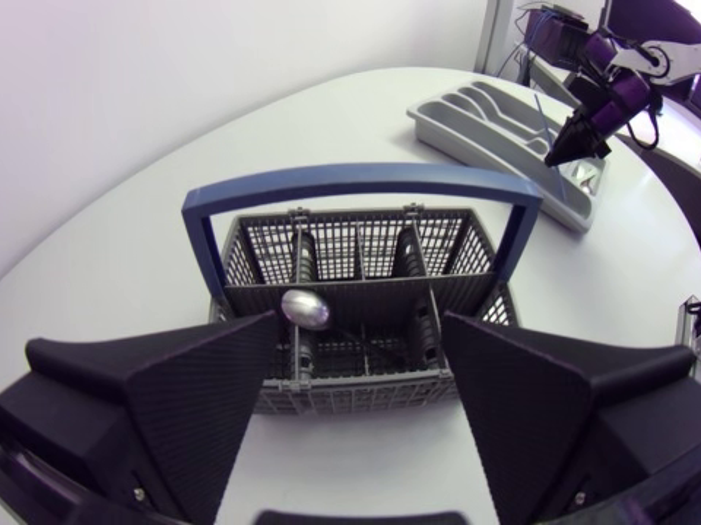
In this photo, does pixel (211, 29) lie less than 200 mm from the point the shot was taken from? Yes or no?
no
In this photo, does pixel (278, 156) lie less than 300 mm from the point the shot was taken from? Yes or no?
no
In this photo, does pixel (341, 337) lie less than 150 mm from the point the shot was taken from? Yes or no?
no
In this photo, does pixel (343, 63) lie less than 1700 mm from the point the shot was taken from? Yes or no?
yes
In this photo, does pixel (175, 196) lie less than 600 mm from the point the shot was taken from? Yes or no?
yes
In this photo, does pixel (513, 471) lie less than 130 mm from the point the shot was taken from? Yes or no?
yes
